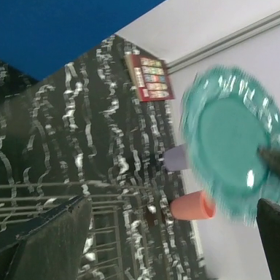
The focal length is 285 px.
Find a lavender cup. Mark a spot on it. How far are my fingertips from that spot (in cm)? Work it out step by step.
Where the fingertips would meet: at (174, 202), depth ≈ 14.9 cm
Lavender cup: at (176, 157), depth ≈ 78.2 cm
Ahead = object depth - fingertip depth = 78.2 - 14.9 = 63.3 cm
Right of the fingertips ≈ -0.4 cm
Down from the fingertips ≈ -4.0 cm
Total distance = √(ahead² + right² + down²) = √(63.3² + (-0.4)² + (-4.0)²) = 63.4 cm
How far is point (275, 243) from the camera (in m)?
0.121
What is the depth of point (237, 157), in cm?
38.6
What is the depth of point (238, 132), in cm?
40.1
